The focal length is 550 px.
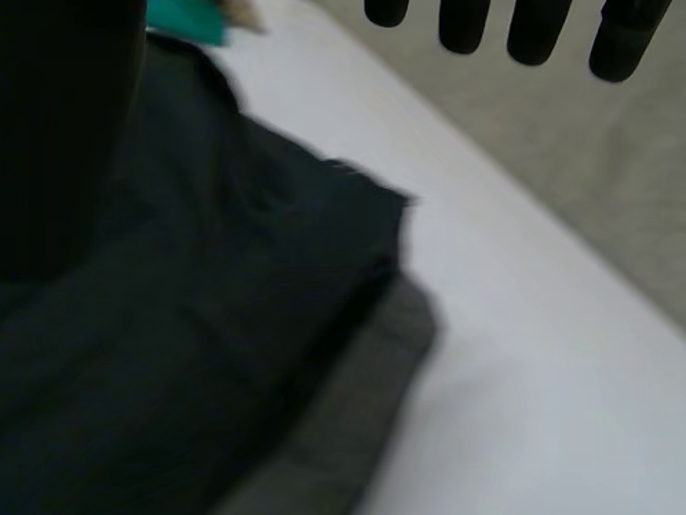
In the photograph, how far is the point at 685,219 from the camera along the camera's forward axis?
0.541 m

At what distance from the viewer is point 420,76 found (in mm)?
761

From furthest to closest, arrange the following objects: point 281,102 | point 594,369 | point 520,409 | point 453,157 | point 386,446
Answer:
point 453,157, point 281,102, point 594,369, point 520,409, point 386,446

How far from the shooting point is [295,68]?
617 mm

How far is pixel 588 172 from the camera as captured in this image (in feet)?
1.991

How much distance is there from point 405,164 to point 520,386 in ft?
0.883

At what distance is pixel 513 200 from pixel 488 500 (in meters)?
0.416

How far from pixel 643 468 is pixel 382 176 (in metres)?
0.307

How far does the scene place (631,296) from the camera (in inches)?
22.53

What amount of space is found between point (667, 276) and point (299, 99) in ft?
1.405

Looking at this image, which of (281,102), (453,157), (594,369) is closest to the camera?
(594,369)

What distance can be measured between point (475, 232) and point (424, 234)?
0.252 feet

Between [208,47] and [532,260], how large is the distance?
0.381 m

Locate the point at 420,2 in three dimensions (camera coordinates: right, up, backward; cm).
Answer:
(10.9, 36.0, -74.5)

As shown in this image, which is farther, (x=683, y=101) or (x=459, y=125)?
(x=459, y=125)

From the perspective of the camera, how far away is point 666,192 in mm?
551

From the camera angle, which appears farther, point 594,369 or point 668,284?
point 668,284

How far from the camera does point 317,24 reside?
808 millimetres

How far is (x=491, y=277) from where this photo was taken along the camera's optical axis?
0.451 meters

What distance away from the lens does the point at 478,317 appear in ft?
1.301

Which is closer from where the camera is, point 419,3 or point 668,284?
point 668,284

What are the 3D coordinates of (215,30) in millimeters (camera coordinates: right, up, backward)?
(-130, 232, -551)

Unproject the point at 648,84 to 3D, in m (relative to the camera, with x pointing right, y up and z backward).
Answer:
(0.322, 0.183, -0.551)
